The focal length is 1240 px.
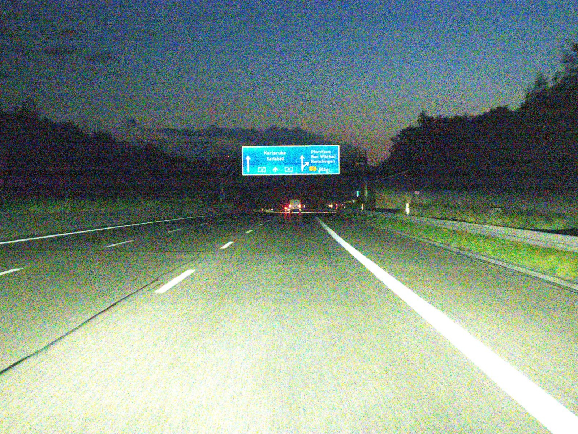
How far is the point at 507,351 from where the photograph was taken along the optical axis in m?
12.5

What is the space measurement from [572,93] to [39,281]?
26.2 metres

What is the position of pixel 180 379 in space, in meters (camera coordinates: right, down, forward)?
(-0.91, 1.34, 10.35)

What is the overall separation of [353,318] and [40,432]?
8131mm

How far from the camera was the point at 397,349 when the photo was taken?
12.5m

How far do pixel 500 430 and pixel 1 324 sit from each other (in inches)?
308

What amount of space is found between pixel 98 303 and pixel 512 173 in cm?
3275

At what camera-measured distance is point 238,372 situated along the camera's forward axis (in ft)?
35.4

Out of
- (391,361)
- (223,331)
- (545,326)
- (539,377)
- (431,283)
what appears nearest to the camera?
(539,377)

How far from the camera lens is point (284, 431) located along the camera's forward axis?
26.5 feet

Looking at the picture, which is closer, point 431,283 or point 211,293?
point 211,293

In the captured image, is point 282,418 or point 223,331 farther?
point 223,331

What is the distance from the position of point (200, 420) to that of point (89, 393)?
1368 millimetres

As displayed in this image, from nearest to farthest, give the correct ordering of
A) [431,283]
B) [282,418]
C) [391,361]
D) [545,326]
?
1. [282,418]
2. [391,361]
3. [545,326]
4. [431,283]

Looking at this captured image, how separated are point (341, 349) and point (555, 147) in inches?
1130

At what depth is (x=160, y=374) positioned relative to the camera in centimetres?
1058

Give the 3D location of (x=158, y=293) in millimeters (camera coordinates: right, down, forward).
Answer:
(-2017, 1171, 19073)

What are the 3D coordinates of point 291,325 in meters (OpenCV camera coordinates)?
(0.03, 1.28, 14.68)

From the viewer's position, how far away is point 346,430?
26.8ft

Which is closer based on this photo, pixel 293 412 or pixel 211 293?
pixel 293 412

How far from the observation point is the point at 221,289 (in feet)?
66.9

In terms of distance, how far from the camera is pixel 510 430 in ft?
26.9

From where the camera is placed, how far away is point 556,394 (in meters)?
9.77
